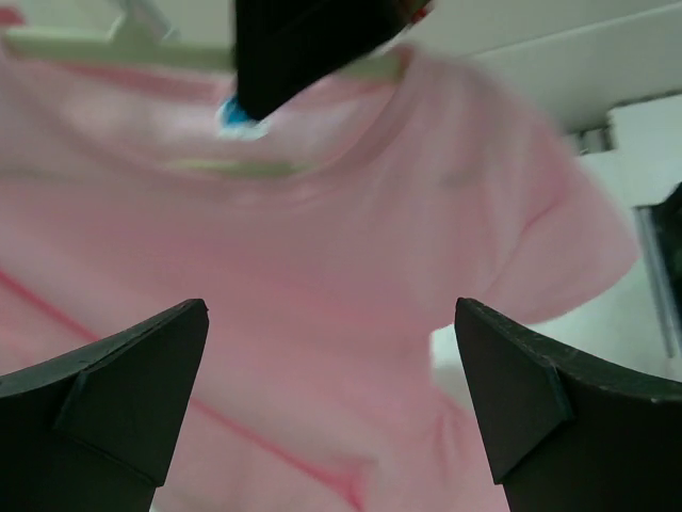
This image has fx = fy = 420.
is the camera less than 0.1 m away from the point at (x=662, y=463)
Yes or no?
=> yes
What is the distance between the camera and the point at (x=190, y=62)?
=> 0.179 m
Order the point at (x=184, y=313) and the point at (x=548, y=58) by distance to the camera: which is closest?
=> the point at (x=184, y=313)
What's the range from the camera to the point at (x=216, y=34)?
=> 0.663 m
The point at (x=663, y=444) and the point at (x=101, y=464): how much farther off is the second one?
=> 0.034 m
